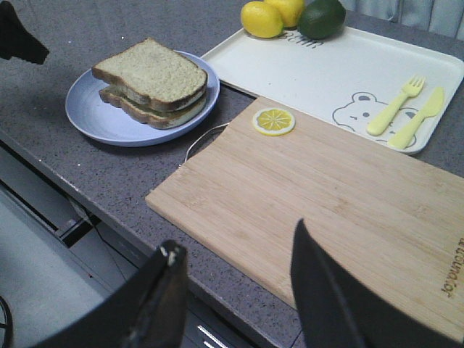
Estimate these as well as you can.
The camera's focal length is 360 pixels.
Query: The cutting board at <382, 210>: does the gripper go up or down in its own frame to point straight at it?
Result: It's down in the gripper's frame.
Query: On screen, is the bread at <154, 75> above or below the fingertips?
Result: In the frame, the bread at <154, 75> is above the fingertips.
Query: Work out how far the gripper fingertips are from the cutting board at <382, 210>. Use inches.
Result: Around 12.4 inches, I'd say.
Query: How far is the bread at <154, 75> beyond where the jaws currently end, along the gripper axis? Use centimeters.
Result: 42.1 centimeters ahead.
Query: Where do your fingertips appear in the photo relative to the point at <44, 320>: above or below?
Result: In the photo, the fingertips are above the point at <44, 320>.
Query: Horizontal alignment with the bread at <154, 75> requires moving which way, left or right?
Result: Left, I think.
